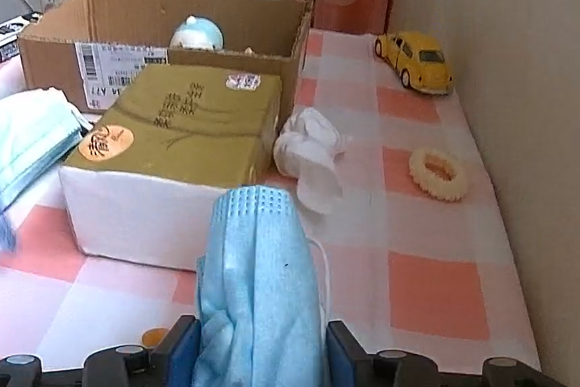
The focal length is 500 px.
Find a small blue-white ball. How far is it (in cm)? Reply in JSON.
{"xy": [198, 33], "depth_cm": 41.3}
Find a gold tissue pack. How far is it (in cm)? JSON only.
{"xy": [180, 150], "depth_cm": 24.5}
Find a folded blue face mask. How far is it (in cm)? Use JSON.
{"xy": [257, 325], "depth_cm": 12.3}
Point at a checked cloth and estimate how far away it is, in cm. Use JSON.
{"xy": [435, 298], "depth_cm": 25.8}
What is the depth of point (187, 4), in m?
0.445
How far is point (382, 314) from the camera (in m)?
0.248
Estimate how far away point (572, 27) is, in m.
0.240
